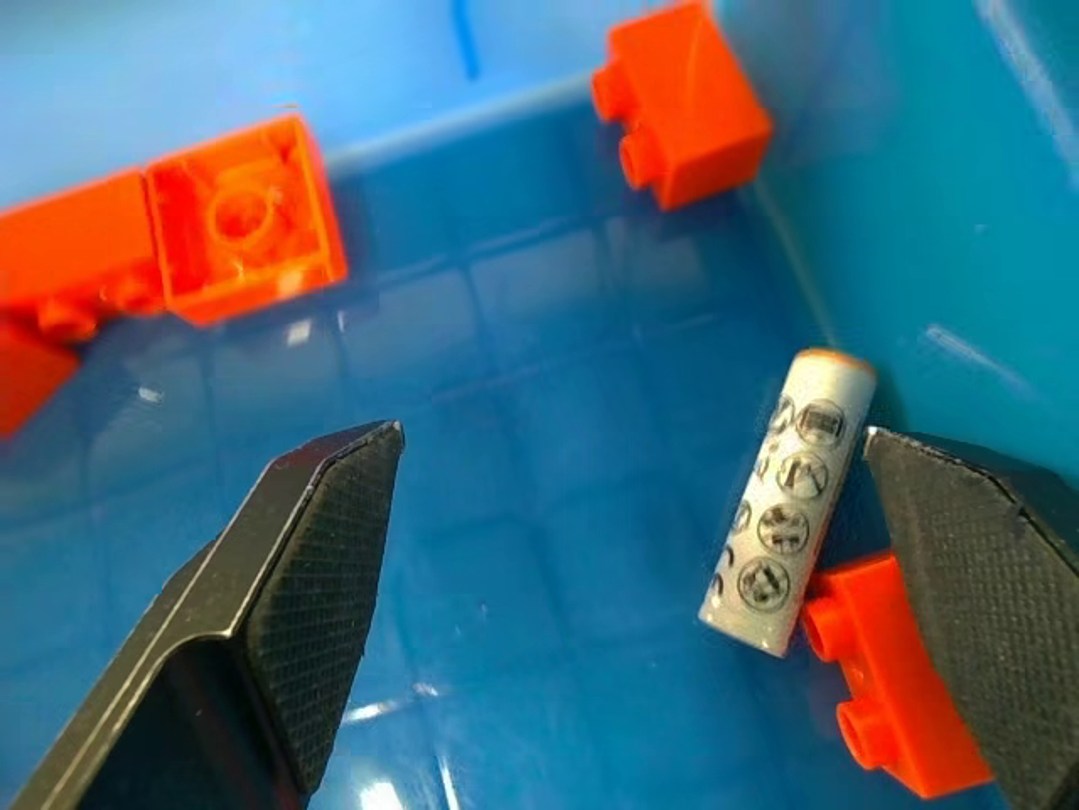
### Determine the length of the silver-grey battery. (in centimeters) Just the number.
5.3

